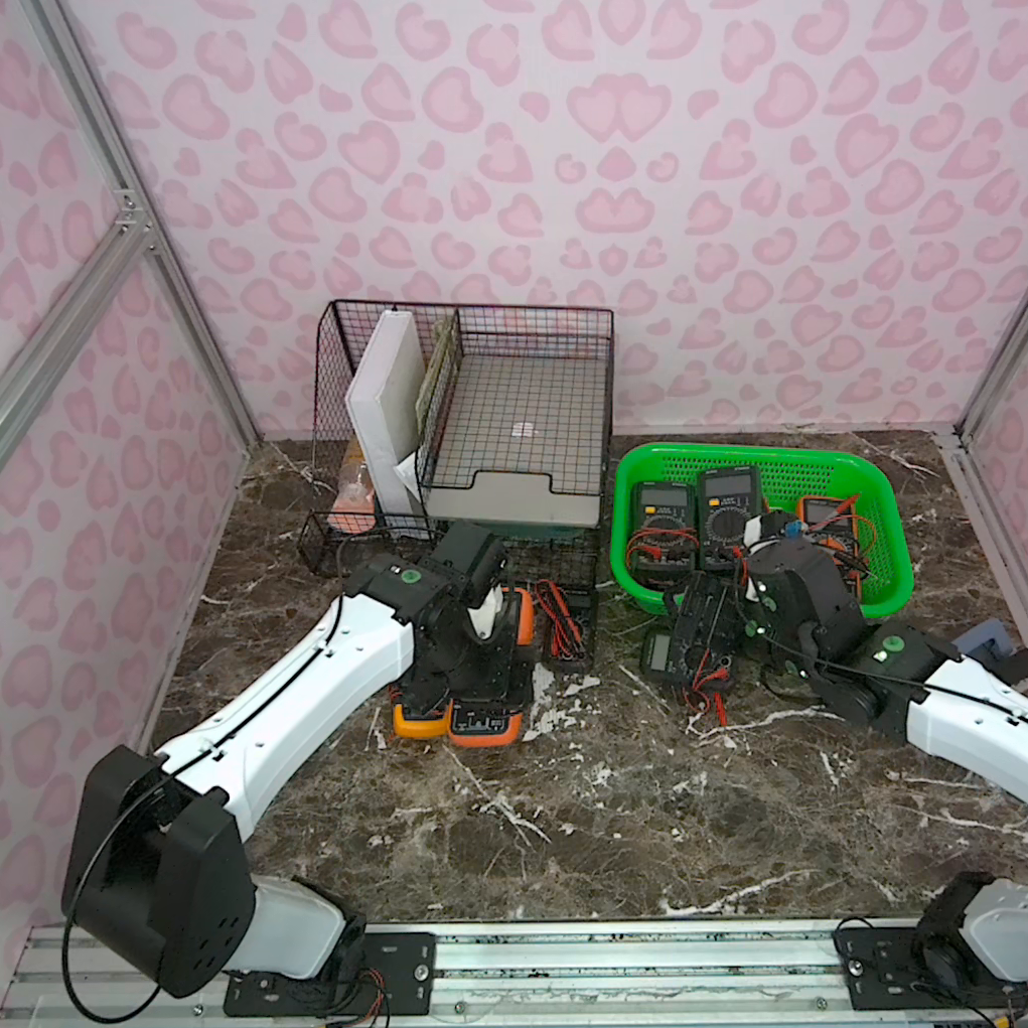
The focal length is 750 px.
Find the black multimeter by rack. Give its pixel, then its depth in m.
(566, 627), 0.953 m
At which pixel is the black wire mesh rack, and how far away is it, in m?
(482, 434), 1.073 m
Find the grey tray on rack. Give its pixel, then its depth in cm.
(515, 443), 105.3 cm
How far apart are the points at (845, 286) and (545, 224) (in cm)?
43.4
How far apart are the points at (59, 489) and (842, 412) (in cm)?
111.2
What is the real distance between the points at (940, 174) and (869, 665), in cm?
69.7
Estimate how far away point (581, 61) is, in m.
0.851
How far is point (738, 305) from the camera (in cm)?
109.3
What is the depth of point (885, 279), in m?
1.063
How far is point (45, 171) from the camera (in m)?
0.808
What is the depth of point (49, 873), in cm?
80.9
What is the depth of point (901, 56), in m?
0.847
